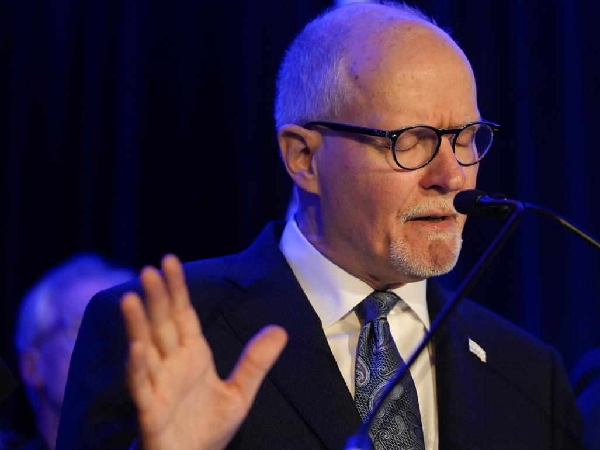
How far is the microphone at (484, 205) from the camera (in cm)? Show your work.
Opposite edges: (452, 202), (515, 205)
Physical span across the view ≈ 5.5 cm
Apparent span = sqrt((515 - 452)^2 + (205 - 202)^2) = 63 px
Focal length ≈ 3440 px
Depth = focal length * physical span / apparent span = 3440 * 5.5 / 63 = 300.3 cm
